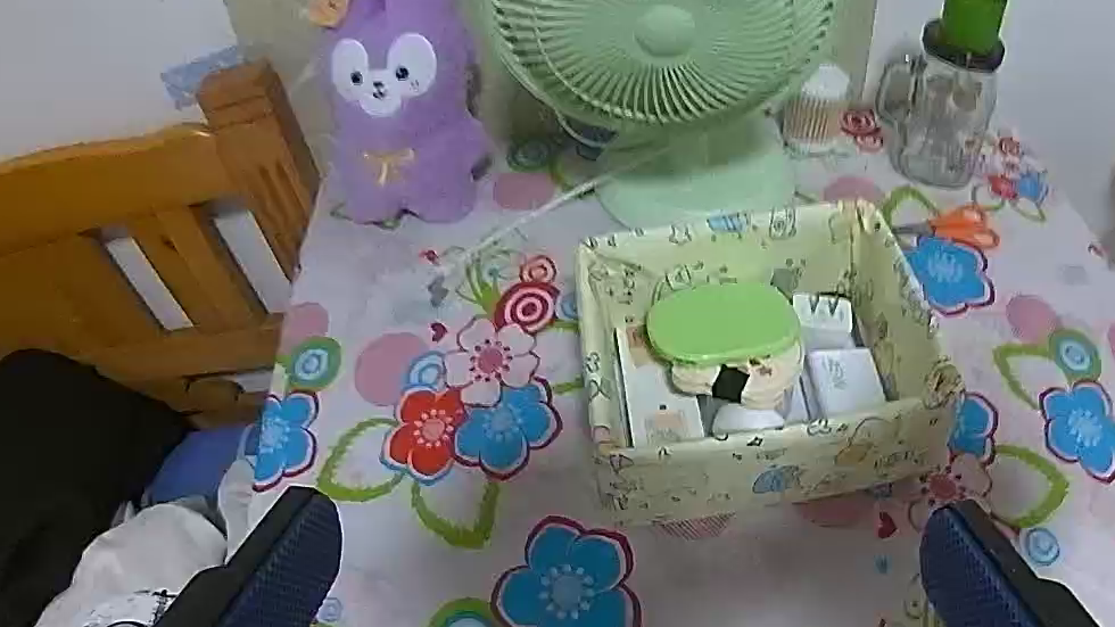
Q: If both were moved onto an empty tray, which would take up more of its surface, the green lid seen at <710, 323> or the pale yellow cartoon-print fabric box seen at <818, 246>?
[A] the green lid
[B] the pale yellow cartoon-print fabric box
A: B
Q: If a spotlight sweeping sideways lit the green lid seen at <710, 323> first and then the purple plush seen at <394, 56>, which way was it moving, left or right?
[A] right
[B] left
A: B
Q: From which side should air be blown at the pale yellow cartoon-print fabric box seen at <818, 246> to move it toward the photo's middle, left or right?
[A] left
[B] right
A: B
